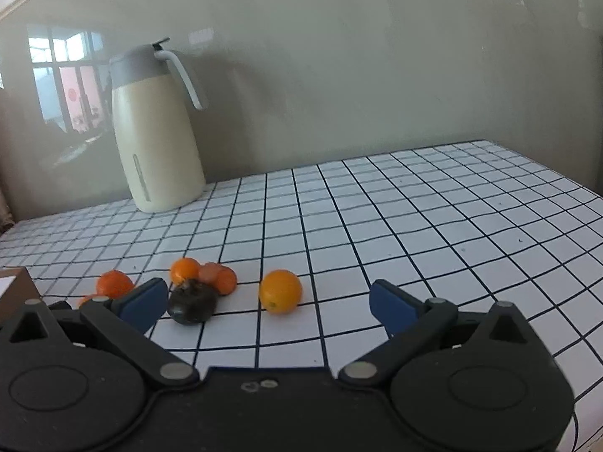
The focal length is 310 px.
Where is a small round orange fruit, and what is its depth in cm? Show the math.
Location: (280, 290)
Endpoints: (258, 291), (302, 291)
Apparent size = 302 - 258 = 44 px
Physical size ~ 3.3 cm
Distance = focal length * physical size / apparent size = 310 * 3.3 / 44 = 23.2 cm
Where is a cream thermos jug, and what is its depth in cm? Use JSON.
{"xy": [152, 126], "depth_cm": 44.1}
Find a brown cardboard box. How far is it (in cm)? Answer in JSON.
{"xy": [10, 287], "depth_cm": 24.9}
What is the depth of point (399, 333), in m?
0.070
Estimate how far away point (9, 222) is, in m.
0.631
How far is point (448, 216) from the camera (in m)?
0.315
